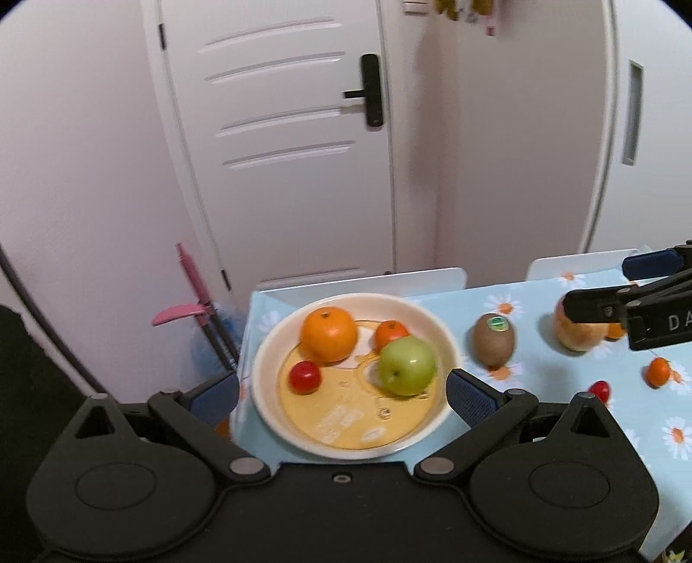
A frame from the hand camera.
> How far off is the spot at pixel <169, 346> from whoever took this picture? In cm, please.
Approx. 94 centimeters.
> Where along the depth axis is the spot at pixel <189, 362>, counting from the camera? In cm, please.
Approx. 107 centimeters.
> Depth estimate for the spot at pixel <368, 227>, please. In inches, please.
Approx. 51 inches.
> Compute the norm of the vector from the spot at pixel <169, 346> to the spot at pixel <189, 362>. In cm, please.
Approx. 15 centimeters.
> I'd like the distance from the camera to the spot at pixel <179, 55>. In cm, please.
Approx. 78 centimeters.
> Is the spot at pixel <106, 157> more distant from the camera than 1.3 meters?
Nope.
